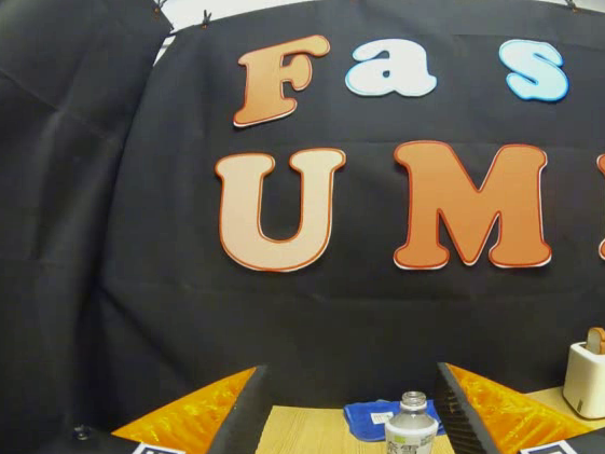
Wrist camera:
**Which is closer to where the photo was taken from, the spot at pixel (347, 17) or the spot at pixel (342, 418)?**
The spot at pixel (342, 418)

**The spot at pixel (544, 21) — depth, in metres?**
~0.721 meters

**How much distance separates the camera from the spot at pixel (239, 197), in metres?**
~0.786 meters

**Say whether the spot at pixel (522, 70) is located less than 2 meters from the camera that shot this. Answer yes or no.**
Yes

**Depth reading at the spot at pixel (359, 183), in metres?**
~0.720 meters

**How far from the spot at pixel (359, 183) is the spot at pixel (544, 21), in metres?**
~0.929 meters

